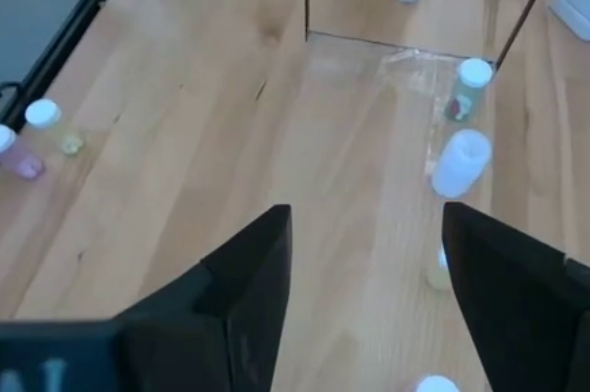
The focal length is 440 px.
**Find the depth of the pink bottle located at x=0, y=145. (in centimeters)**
The pink bottle located at x=0, y=145 sits 37.8cm from the camera.

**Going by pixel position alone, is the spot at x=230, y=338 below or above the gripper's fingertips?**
In the picture, the spot at x=230, y=338 is below the gripper's fingertips.

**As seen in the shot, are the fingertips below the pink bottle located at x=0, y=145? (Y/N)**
Y.

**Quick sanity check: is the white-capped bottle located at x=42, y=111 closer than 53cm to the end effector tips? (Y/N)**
Y

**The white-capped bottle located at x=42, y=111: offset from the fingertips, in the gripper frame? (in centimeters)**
The fingertips will meet the white-capped bottle located at x=42, y=111 after a gripper-frame move of 27.5cm to the left, 5.2cm down and 28.4cm forward.

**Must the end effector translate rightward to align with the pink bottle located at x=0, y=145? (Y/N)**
N

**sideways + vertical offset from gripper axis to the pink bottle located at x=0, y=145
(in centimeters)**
In gripper coordinates, pointing the fingers straight at the pink bottle located at x=0, y=145 calls for a shift of 30.1cm to the left and 7.5cm down.

